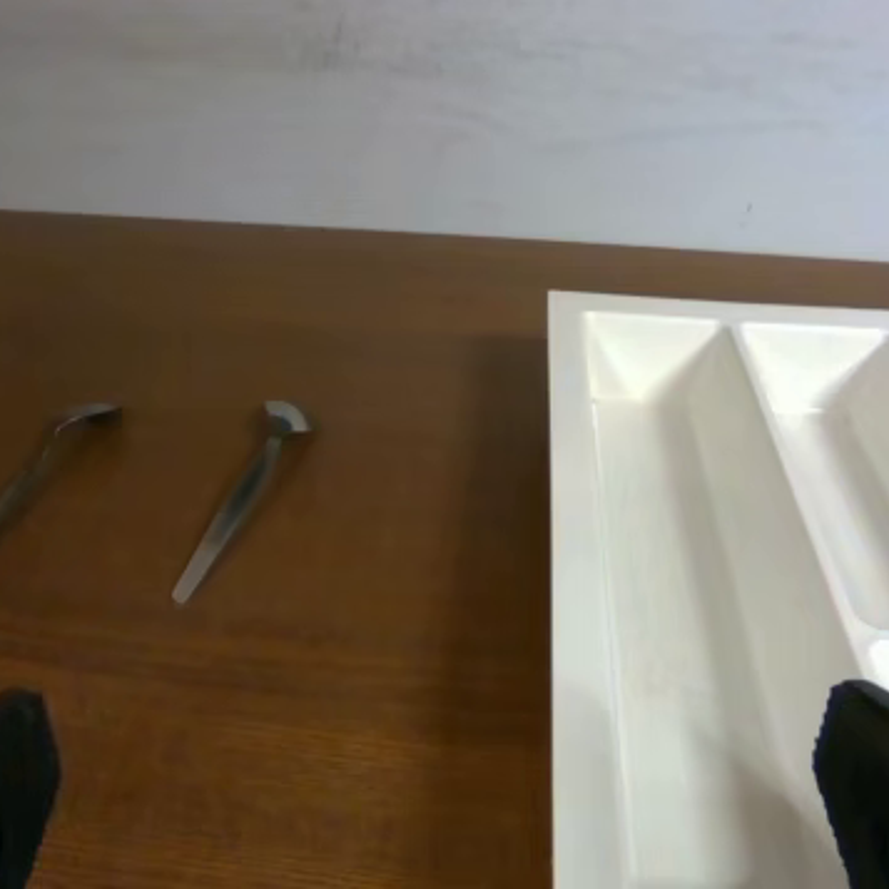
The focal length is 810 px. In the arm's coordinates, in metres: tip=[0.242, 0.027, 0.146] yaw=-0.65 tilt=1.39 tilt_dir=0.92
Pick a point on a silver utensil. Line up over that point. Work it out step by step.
Silver utensil: pixel (287, 419)
Where the gripper would land: below the image
Error right in the image ≈ -0.077 m
Error up in the image ≈ 0.285 m
Image right, in the arm's axes = (cos(yaw), sin(yaw)) = (cos(-0.65), sin(-0.65)) = (0.796, -0.605)
Image up, in the arm's axes = (-sin(yaw), cos(yaw)) = (0.605, 0.796)
Move = error right × image right + error up × image up = -0.077 × (0.796, -0.605) + 0.285 × (0.605, 0.796) = (0.111, 0.273) m
Target = tip + move = (0.242, 0.027) + (0.111, 0.273) = (0.353, 0.300) m
Distance to move = √(0.111² + 0.273²) = 0.295 m
Lined up to begin with (within 0.02 m)? 0.295 ≥ 0.02, so no
